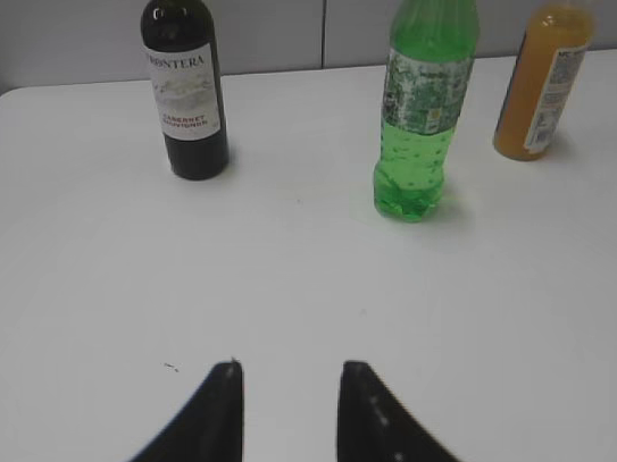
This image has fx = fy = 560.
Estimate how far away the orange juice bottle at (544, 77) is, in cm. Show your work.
True span ≈ 5.1 cm
Opposite edges: (515, 68), (571, 86)
Span in pixels = √((571 - 515)² + (86 - 68)²) = 59 px
Distance from the camera = focal length · true span / span in pixels = 560 · 5.1 / 59 = 48.4 cm
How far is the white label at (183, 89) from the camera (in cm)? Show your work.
True span ≈ 8.2 cm
Opposite edges: (178, 52), (190, 140)
Span in pixels = √((190 - 178)² + (140 - 52)²) = 89 px
Distance from the camera = focal length · true span / span in pixels = 560 · 8.2 / 89 = 51.6 cm
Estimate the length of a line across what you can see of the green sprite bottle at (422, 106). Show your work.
True span ≈ 5.9 cm
Opposite edges: (383, 98), (458, 114)
Span in pixels = √((458 - 383)² + (114 - 98)²) = 77 px
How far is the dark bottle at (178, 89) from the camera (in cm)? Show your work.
True span ≈ 5.7 cm
Opposite edges: (155, 92), (219, 84)
Span in pixels = √((219 - 155)² + (92 - 84)²) = 64 px
Distance from the camera = focal length · true span / span in pixels = 560 · 5.7 / 64 = 49.9 cm
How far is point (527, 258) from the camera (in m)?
0.479
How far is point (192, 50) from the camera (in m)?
0.461
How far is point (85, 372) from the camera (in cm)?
40.3
